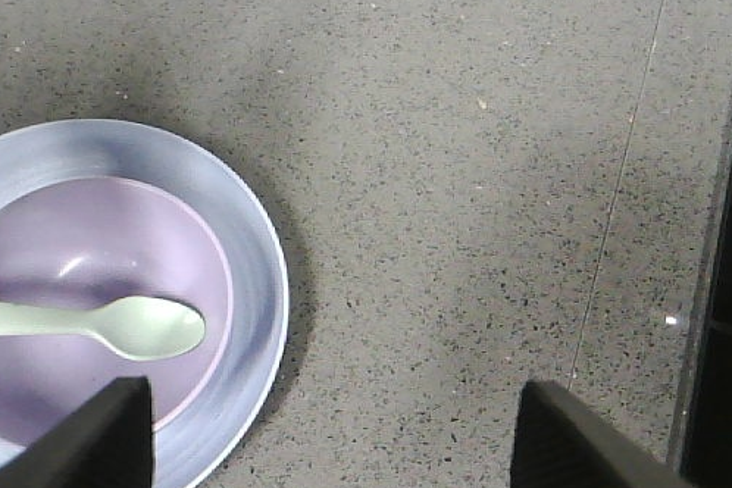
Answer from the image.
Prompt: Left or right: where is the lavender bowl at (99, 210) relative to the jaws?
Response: Horizontally, the lavender bowl at (99, 210) is offset from the gripper to the left.

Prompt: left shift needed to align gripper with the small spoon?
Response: yes

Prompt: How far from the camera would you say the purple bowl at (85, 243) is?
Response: The camera sees the purple bowl at (85, 243) at a depth of 382 millimetres.

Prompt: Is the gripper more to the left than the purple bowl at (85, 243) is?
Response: no

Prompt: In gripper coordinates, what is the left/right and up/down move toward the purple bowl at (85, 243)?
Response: The in-plane displacement from the gripper axis to the purple bowl at (85, 243) amounts to 130 millimetres left and 62 millimetres down.

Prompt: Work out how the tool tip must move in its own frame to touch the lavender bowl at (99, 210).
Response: The hand-frame displacement from the fingertips to the lavender bowl at (99, 210) is 120 millimetres left, 44 millimetres down and 256 millimetres forward.

